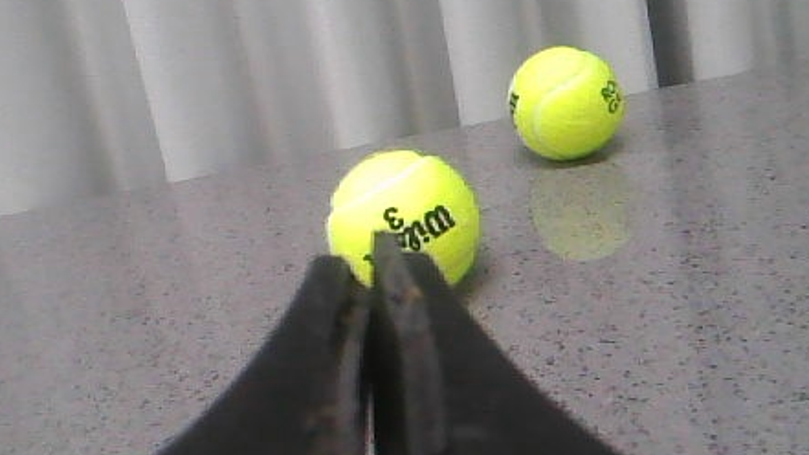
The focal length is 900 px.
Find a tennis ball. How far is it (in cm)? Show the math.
Position in the image: (404, 193)
Edges: (327, 218), (479, 218)
Size in the image = 479 - 327 = 152 px
Physical size: about 6.6 cm
Distance = focal length * physical size / size in the image = 900 * 6.6 / 152 = 39.1 cm
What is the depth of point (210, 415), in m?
0.078
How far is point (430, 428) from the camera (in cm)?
7.8
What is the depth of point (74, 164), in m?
0.709
